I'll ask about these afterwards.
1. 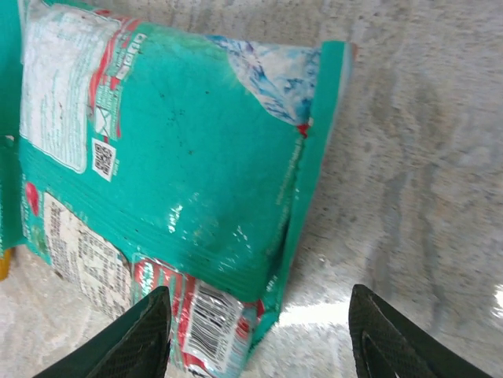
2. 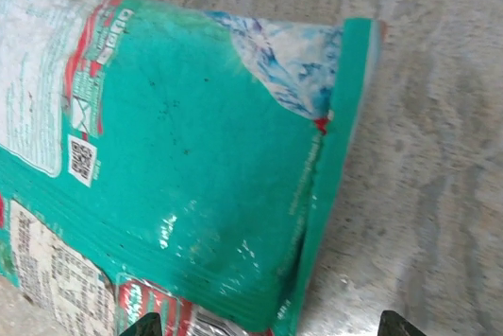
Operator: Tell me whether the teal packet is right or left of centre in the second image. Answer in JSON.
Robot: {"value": "left"}
